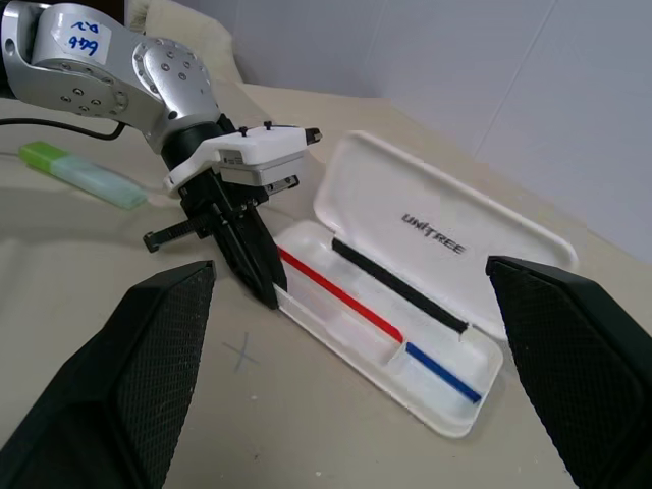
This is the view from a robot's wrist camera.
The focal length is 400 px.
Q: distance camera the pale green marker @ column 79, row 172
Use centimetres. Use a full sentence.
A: Measured from the camera, the pale green marker @ column 79, row 172 is 33.8 cm away.
